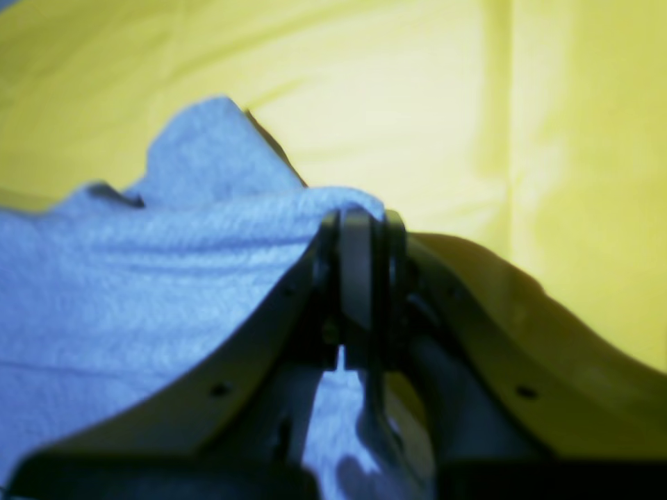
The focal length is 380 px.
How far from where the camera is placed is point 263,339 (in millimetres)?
72

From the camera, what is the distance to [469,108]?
0.170 m

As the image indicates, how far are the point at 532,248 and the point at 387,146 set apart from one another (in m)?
0.084

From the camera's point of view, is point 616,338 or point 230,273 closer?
point 616,338

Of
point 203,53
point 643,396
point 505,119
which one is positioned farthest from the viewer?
point 203,53

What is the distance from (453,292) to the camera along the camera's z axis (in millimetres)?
84

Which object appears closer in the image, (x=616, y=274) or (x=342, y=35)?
(x=616, y=274)

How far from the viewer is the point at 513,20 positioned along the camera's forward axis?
0.563ft

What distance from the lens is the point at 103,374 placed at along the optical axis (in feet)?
0.710

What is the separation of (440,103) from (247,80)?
13.1 cm

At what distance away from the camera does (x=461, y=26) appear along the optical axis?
0.604 ft

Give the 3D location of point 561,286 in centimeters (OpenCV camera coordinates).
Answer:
(8.5, 1.4, 13.5)

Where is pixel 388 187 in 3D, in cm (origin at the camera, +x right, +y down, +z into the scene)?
(2.6, -3.0, 17.9)

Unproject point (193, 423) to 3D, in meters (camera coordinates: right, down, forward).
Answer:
(-0.019, 0.023, 0.053)

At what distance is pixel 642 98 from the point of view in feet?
0.448

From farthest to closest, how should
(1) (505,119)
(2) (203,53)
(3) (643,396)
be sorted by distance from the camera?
(2) (203,53) → (1) (505,119) → (3) (643,396)

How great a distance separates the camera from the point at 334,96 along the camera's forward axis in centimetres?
21.0

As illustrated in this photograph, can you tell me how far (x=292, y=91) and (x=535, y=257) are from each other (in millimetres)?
164

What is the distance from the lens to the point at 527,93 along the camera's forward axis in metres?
0.159

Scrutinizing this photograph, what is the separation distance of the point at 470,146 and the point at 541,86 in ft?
0.128

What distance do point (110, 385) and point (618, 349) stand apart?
23.7 centimetres

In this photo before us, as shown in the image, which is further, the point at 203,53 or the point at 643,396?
the point at 203,53

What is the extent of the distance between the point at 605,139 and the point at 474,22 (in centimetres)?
8.8
